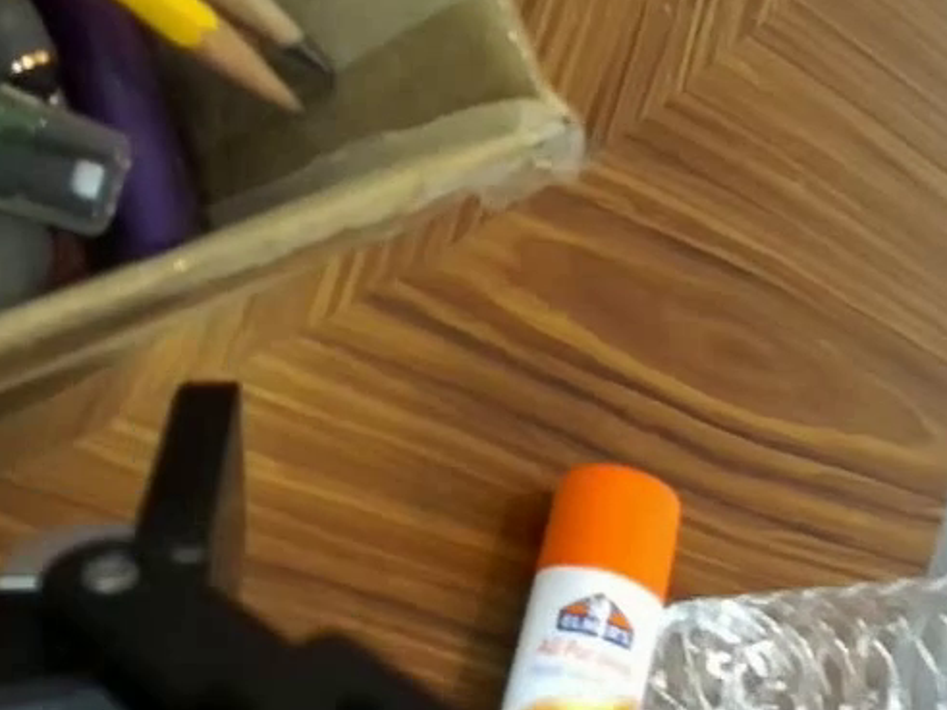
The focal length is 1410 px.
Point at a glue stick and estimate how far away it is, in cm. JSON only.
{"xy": [604, 545], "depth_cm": 28.3}
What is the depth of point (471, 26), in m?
0.184
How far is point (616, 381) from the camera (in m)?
0.333
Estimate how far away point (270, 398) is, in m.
0.269
